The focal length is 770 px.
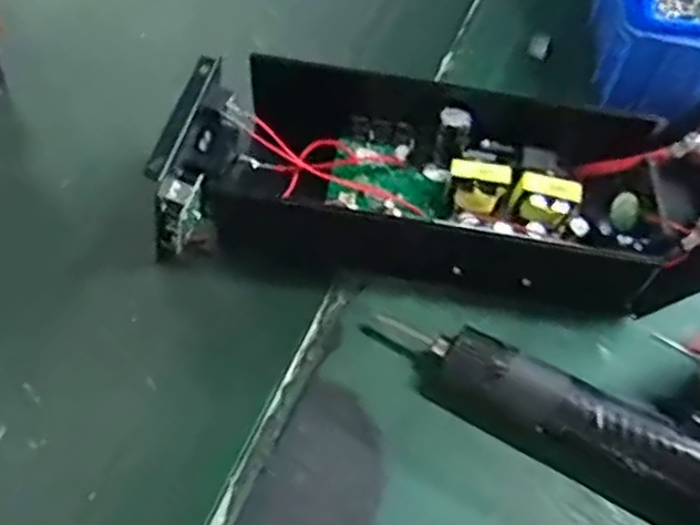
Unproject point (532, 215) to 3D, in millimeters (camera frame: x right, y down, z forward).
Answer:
(106, -27, 451)

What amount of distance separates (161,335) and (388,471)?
15.3 centimetres

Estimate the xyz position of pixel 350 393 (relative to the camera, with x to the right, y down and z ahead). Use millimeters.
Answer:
(0, 71, 420)

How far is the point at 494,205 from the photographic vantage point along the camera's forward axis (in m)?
0.445

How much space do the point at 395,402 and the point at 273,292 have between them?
100mm

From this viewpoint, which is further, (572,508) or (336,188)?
(336,188)

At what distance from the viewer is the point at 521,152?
0.469 m

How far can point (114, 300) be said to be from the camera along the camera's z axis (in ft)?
1.477

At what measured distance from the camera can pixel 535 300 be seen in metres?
0.448

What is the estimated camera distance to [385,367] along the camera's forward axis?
0.428 m

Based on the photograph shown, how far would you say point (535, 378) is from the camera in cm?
39.3

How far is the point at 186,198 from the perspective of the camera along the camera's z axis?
428 millimetres

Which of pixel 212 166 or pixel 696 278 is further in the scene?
pixel 212 166

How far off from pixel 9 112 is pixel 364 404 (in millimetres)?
321

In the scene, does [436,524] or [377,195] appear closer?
[436,524]

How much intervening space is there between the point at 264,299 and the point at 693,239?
0.778 feet

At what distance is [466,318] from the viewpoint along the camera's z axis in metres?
0.442

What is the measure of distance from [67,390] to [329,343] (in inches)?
5.88

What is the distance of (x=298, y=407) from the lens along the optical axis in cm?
41.5

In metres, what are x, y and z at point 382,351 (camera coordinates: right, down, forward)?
(0.018, 0.050, 0.433)

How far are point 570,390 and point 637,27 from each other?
0.709 ft
